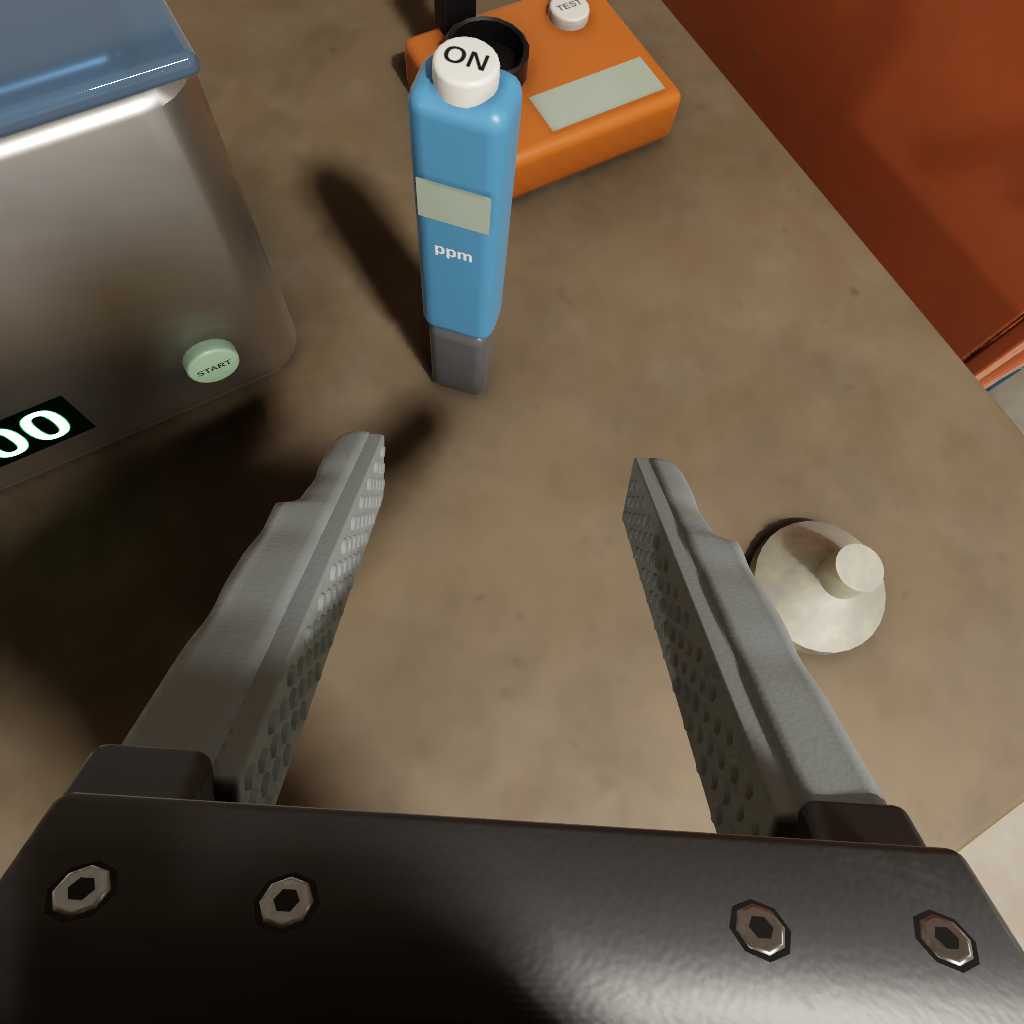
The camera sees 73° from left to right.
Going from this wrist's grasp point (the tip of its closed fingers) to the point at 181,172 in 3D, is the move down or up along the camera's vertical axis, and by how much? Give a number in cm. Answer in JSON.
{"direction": "up", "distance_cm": 9.6}

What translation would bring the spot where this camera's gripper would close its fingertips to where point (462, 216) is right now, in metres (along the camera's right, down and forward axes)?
(-0.014, -0.085, 0.052)

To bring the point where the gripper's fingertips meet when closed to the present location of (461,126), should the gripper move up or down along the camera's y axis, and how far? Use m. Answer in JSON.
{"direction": "up", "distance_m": 0.097}

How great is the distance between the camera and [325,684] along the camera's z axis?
28.8 centimetres

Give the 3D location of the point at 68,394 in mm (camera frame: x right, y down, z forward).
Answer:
(-173, -46, 271)

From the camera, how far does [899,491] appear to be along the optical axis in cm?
33.7

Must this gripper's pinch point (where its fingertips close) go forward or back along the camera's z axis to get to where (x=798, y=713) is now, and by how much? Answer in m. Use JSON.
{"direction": "back", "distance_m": 0.077}

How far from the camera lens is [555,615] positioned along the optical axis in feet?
1.001

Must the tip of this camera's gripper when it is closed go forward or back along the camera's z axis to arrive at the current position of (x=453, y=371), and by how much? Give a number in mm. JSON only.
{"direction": "forward", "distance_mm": 148}

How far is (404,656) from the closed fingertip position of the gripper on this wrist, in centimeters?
15.1

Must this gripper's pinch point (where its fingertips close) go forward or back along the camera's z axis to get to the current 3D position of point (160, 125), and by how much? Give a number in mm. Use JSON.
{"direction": "forward", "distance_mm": 30}

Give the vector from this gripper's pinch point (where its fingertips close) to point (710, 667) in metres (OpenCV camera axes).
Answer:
(0.030, 0.031, -0.066)

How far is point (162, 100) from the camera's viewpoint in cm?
19.4

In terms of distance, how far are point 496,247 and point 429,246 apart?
24mm

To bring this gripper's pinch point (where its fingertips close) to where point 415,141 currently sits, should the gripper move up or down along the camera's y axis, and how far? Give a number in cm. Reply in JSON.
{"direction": "up", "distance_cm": 9.8}

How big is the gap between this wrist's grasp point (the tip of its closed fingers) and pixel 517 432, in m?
0.167

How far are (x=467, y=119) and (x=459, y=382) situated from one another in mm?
145

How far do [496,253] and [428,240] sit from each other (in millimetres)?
24

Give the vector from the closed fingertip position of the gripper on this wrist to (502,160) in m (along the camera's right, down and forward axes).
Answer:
(-0.002, -0.092, 0.031)

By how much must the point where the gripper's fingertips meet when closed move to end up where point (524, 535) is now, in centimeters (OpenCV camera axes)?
(0.7, 1.9, 14.8)
